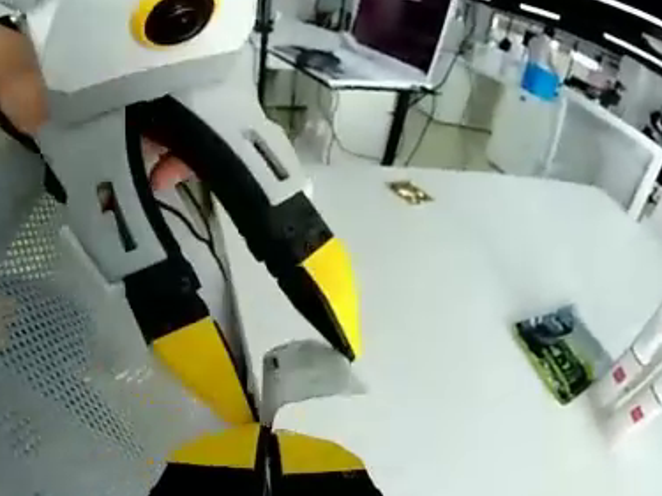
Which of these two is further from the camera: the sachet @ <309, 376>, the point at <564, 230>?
point at <564, 230>
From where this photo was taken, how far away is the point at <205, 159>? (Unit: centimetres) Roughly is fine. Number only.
13
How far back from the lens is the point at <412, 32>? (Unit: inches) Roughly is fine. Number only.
28
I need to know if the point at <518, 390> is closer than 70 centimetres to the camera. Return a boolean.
true
